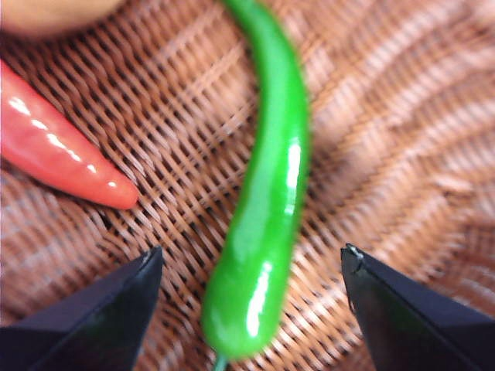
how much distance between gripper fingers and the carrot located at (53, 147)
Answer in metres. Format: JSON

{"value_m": 0.093}

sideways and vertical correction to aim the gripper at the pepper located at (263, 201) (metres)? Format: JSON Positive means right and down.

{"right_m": 0.004, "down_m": -0.016}

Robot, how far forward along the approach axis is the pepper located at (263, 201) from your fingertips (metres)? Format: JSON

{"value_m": 0.016}

